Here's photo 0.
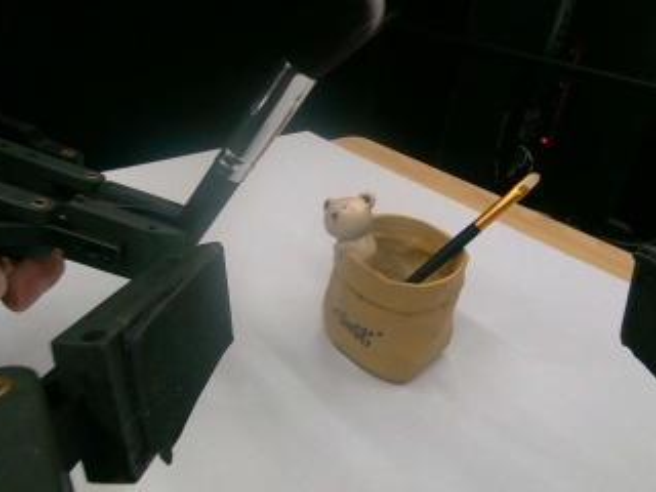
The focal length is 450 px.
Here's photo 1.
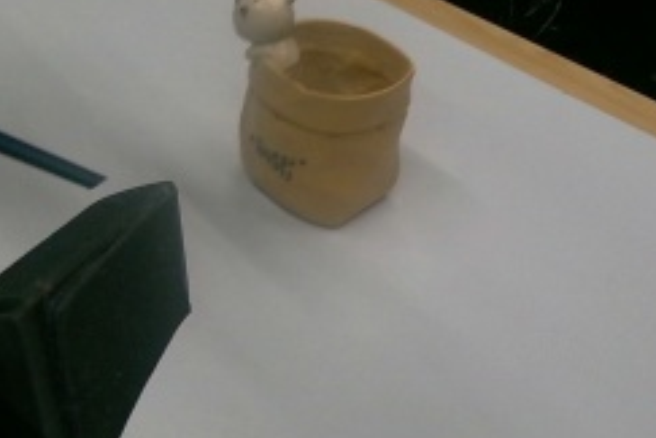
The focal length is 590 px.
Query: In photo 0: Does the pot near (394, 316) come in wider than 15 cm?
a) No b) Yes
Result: a
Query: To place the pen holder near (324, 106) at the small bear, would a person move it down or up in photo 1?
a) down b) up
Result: b
